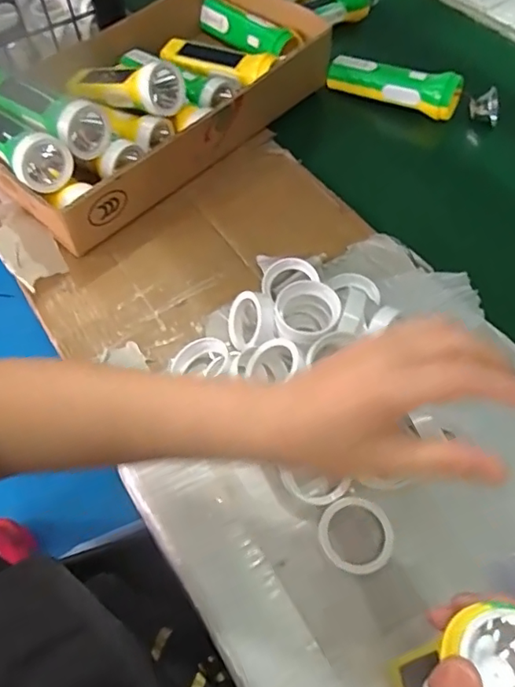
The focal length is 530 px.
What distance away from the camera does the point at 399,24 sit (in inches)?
35.39

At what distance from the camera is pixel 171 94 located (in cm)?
56.7

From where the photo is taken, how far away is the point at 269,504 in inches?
15.87

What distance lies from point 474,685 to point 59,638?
0.17m

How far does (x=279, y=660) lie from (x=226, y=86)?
568mm

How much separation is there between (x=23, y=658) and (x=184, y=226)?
0.44 m

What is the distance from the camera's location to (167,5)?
69.4 centimetres

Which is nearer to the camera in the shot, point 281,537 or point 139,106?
point 281,537

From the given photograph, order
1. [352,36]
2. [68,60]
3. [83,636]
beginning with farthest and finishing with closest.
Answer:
[352,36] → [68,60] → [83,636]

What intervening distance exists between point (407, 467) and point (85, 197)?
14.97 inches

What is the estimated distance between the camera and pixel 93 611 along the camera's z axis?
10.08 inches

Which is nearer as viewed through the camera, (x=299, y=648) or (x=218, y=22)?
(x=299, y=648)

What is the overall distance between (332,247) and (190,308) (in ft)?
0.57

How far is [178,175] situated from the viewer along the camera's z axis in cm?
57.7

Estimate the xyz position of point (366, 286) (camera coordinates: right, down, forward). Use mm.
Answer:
(103, -55, 506)

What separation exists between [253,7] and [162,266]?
1.333 ft

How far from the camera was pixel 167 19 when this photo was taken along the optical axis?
70.6 centimetres

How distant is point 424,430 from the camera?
0.28m

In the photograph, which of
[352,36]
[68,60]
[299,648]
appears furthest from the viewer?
[352,36]

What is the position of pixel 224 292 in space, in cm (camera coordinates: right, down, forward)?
(-3.4, -5.1, 52.0)

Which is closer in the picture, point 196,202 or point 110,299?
point 110,299

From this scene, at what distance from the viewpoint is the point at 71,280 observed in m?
0.53

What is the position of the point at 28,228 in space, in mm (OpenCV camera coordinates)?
(-246, -123, 556)
